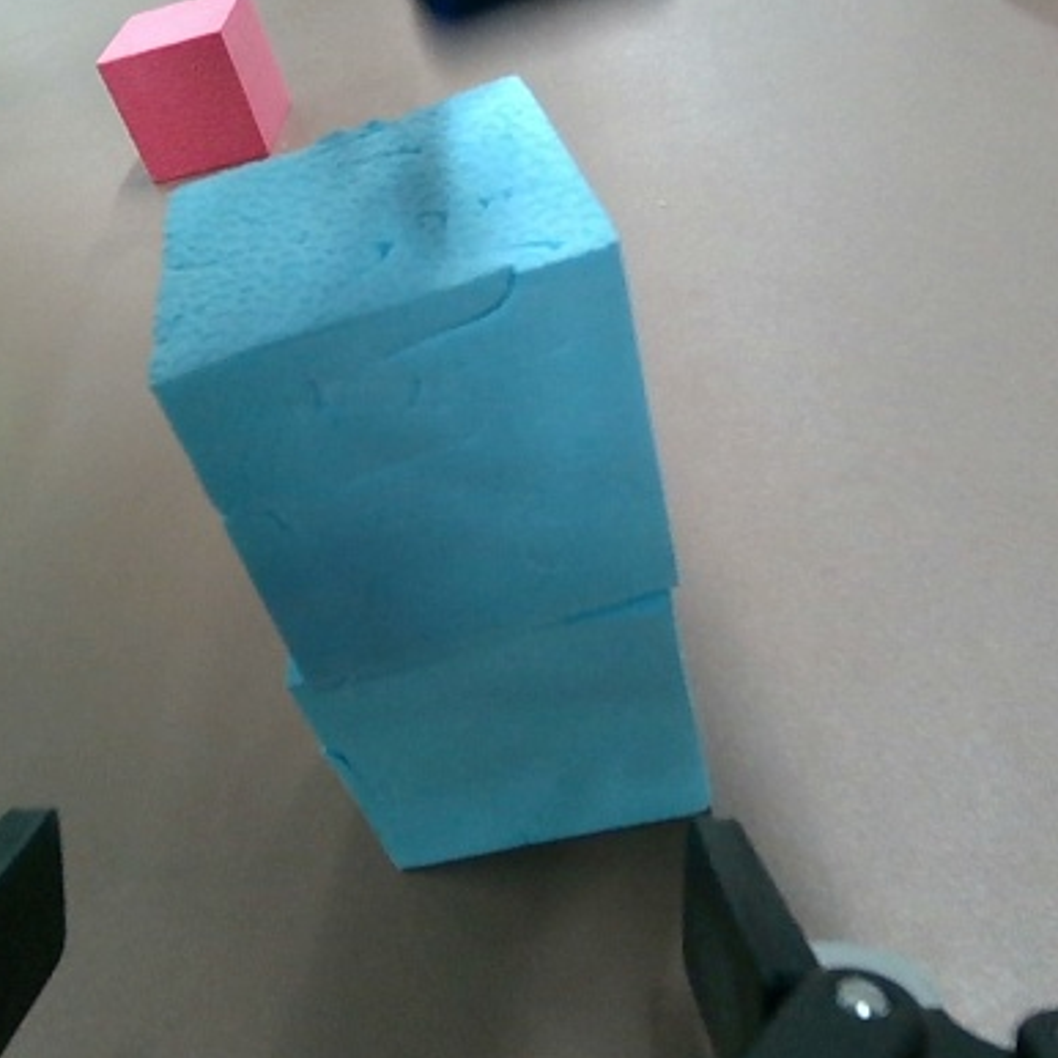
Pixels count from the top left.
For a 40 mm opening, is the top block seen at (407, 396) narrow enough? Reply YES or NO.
NO
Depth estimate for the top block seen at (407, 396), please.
Approx. 13.4 cm
